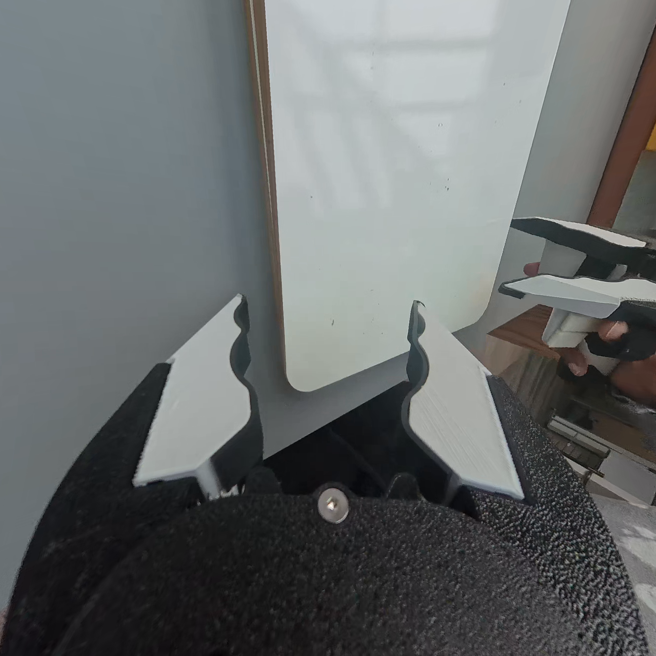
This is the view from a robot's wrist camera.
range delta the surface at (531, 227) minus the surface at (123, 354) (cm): 13.1
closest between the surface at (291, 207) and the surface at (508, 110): surface at (291, 207)
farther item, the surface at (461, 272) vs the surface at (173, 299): surface at (461, 272)
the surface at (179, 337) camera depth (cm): 14.3
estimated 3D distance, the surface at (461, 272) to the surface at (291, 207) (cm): 16.9
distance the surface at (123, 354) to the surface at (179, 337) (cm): 2.5
